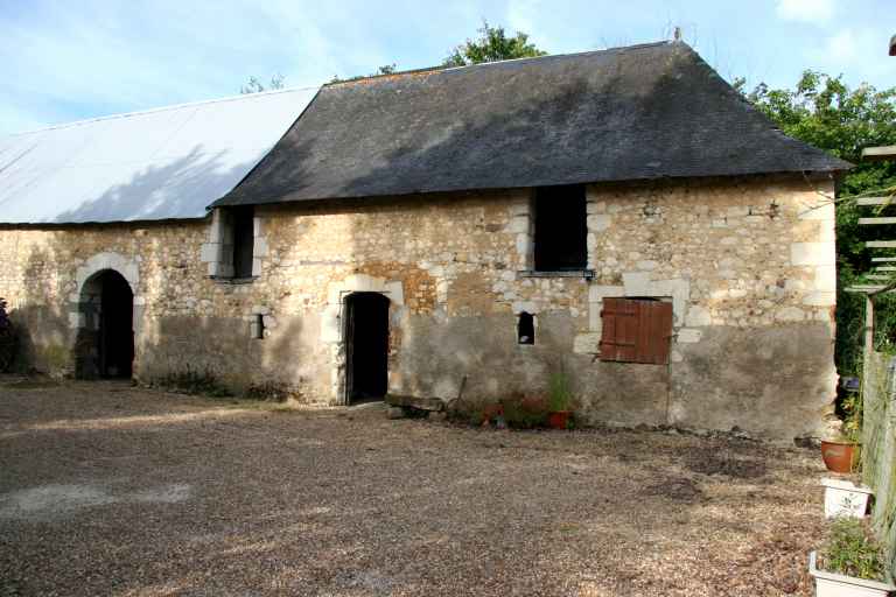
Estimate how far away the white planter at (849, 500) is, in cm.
418.0
